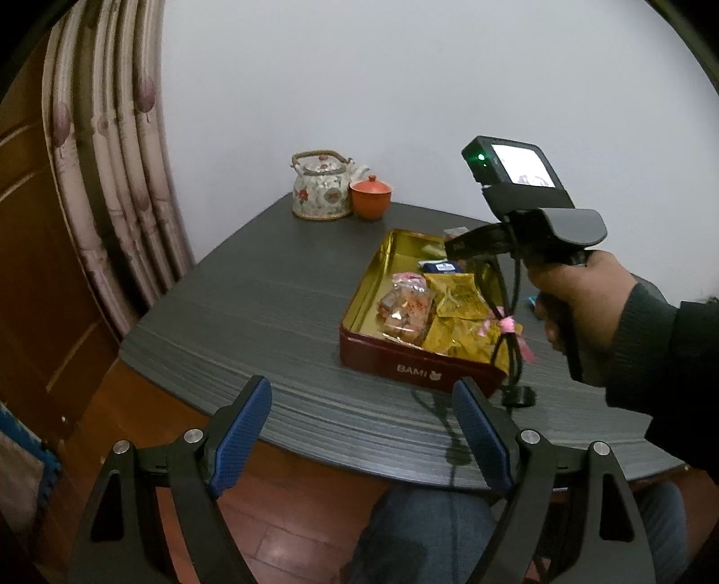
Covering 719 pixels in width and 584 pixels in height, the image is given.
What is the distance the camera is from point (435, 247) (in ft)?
1.383

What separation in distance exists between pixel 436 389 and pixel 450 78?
597 mm

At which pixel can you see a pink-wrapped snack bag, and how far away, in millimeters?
(407, 306), 288 millimeters

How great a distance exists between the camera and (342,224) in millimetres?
534

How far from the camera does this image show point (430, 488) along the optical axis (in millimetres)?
196

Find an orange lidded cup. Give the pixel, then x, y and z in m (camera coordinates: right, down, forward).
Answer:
[371,198], at (0.020, -0.204, 0.511)

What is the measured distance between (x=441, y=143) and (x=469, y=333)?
47.4 cm

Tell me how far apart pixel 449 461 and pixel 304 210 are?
505 mm

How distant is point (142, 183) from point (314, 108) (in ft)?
2.040

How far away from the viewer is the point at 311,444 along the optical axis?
0.716 feet

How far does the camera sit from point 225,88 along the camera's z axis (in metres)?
0.516

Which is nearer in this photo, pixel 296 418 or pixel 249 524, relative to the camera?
pixel 296 418

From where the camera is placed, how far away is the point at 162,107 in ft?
1.827

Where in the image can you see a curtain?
(113,157)

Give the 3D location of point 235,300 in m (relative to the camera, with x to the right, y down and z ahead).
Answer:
(-0.172, -0.004, 0.351)

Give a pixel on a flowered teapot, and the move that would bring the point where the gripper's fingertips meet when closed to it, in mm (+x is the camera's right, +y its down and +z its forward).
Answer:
(321, 187), offset (-76, -262, 373)

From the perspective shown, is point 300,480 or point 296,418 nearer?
point 296,418

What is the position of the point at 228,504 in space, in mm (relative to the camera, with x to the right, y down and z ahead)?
(-366, 555, 550)

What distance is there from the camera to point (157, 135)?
0.604m

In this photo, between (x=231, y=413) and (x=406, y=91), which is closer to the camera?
(x=231, y=413)

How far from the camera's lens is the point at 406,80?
0.449m
